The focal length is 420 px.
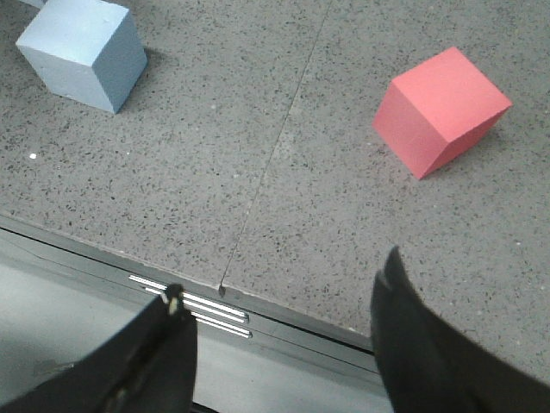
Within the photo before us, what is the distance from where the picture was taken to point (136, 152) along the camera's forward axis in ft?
1.11

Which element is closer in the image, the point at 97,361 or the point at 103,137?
the point at 97,361

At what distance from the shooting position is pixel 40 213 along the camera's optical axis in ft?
1.04

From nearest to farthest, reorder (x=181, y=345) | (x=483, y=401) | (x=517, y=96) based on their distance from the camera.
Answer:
(x=483, y=401), (x=181, y=345), (x=517, y=96)

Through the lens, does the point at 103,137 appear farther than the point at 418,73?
Yes

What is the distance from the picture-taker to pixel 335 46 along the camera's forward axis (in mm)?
387

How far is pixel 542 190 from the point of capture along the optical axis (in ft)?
1.12

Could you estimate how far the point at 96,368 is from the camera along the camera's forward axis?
7.5 centimetres

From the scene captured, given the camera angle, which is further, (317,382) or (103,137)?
(317,382)

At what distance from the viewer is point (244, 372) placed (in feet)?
3.65

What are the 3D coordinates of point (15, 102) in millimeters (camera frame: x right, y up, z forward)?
(-215, 87, 352)

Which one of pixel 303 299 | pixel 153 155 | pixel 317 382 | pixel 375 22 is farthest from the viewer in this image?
pixel 317 382

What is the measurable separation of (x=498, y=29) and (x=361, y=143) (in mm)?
189

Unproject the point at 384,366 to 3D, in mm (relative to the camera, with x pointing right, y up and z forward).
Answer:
(27, -39, 104)

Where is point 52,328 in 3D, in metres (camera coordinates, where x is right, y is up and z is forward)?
(-0.582, -0.319, 1.122)

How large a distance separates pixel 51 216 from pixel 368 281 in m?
0.24

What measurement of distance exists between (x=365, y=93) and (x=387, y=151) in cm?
5.9

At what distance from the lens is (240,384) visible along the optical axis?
110.6cm

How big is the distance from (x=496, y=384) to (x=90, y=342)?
120.7 centimetres

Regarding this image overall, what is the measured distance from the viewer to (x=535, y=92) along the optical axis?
1.236 feet

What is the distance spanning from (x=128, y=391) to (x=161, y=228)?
0.25m

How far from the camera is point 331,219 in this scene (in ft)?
1.07

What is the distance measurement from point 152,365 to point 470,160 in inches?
12.96
